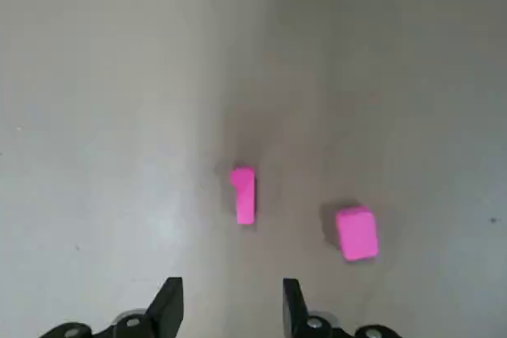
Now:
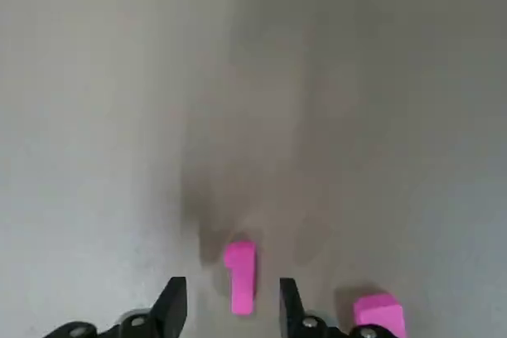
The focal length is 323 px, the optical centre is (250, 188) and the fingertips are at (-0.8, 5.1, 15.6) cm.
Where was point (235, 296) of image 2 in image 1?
[239, 208]
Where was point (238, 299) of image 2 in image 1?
[242, 210]
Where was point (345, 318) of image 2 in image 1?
[329, 229]
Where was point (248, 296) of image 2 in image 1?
[250, 209]
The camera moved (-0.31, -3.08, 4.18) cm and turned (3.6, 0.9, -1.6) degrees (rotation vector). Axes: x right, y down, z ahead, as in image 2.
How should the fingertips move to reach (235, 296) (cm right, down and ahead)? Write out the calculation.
Match in image 1: (239, 208)
Lens distortion: small
Without the rotation = (239, 208) rotated by (-3.6, -0.9, 1.6) degrees = (233, 228)
Disparity in y = 228 - 296 = -68 px
Pixels from centre = 228 - 188 = 40 px
Depth = (focal length * move down - pixels from centre * move ahead) / disparity = (323 * (-3.08) - 40 * 4.18) / (-68) = (-994.84 - 167.2) / (-68) = -1162.04 / (-68) = 17.1 cm
Right of the camera = (x - centre x) * depth / focal length = (235 - 250) * 17.1 / 323 = -0.8 cm
Down from the camera = (y - centre y) * depth / focal length = (296 - 188) * 17.1 / 323 = 5.7 cm
Offset = (right, down, depth) - fingertips = (-0.8, 5.7, 17.1) - (-0.8, 5.1, 15.6) = (0.0, 0.6, 1.5) cm
Is that point where the fingertips would close? maybe
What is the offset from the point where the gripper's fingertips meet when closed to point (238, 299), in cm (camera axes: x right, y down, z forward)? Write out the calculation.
Match in image 1: (242, 210)
Lens distortion: small
Without the rotation = (242, 210) rotated by (-3.6, -0.9, 1.6) degrees = (236, 230)
Disparity in y = 230 - 299 = -69 px
Pixels from centre = 230 - 188 = 42 px
Depth = (focal length * move down - pixels from centre * move ahead) / disparity = (323 * (-3.08) - 42 * 4.18) / (-69) = (-994.84 - 175.56) / (-69) = -1170.4 / (-69) = 17.0 cm
Right of the camera = (x - centre x) * depth / focal length = (238 - 250) * 17.0 / 323 = -0.6 cm
Down from the camera = (y - centre y) * depth / focal length = (299 - 188) * 17.0 / 323 = 5.8 cm
Offset = (right, down, depth) - fingertips = (-0.6, 5.8, 17.0) - (-0.8, 5.1, 15.6) = (0.2, 0.7, 1.4) cm
Is that point where the fingertips would close? maybe
